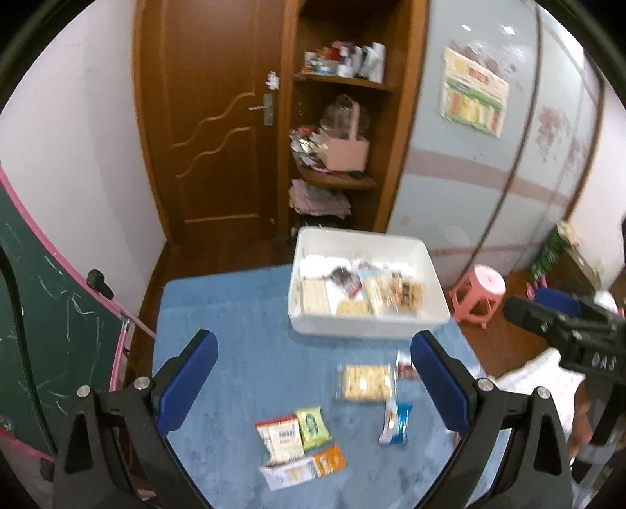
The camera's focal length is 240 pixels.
(1) How much distance separates the camera from the spot at (329, 396)? A rough figure will do.
Solution: About 38 cm
(2) closer one? the spot at (436, 439) / the spot at (297, 277)
Solution: The spot at (436, 439)
(3) Ranking the spot at (367, 163) and the spot at (244, 268) by distance from the camera, which comes out farther?
Solution: The spot at (244, 268)
(4) Give the depth of the spot at (150, 321) relative to the camera. A rough figure will do.
Solution: About 114 cm
(5) What is the distance between the spot at (150, 321) and the spot at (436, 439), measured point to point? A rough figure will do.
Solution: About 143 cm
(6) what depth is the spot at (273, 96) at
A rough figure will do.
Solution: About 108 cm
